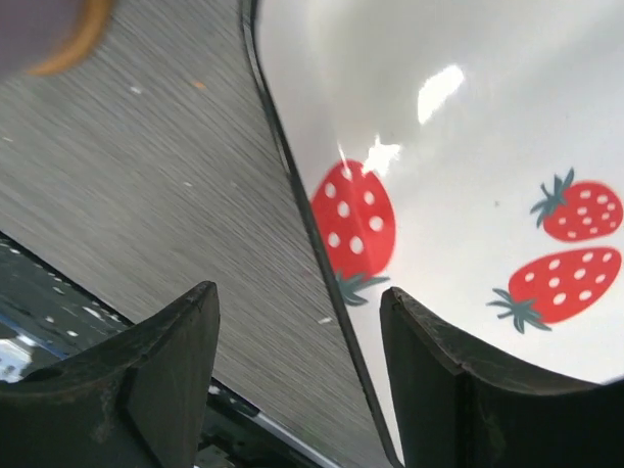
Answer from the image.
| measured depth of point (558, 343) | 25.2 centimeters. |
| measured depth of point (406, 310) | 11.5 centimeters. |
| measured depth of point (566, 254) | 22.0 centimeters. |
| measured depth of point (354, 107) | 19.1 centimeters. |
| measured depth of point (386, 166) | 20.4 centimeters. |
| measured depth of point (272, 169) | 21.5 centimeters. |
